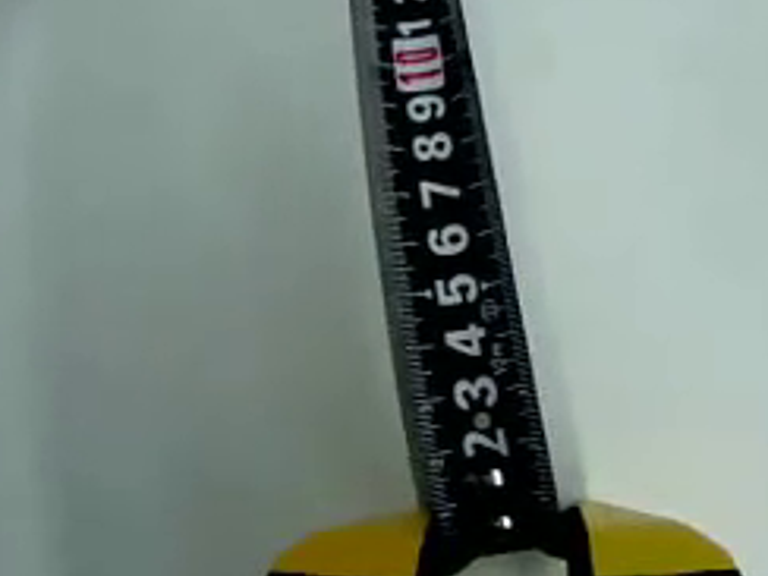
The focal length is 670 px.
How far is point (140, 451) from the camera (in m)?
0.133
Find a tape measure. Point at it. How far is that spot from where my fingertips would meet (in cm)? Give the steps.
Where the fingertips would meet: pixel (499, 503), depth ≈ 12.5 cm
Tape measure: pixel (445, 259), depth ≈ 13.2 cm
Forward = object depth - fingertip depth = 13.2 - 12.5 = 0.7 cm
Right of the fingertips ≈ -1.1 cm
Down from the fingertips ≈ -5.0 cm
Straight-line distance = √(forward² + right² + down²) = √(0.7² + (-1.1)² + (-5.0)²) = 5.2 cm
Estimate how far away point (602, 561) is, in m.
0.088
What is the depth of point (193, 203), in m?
0.150
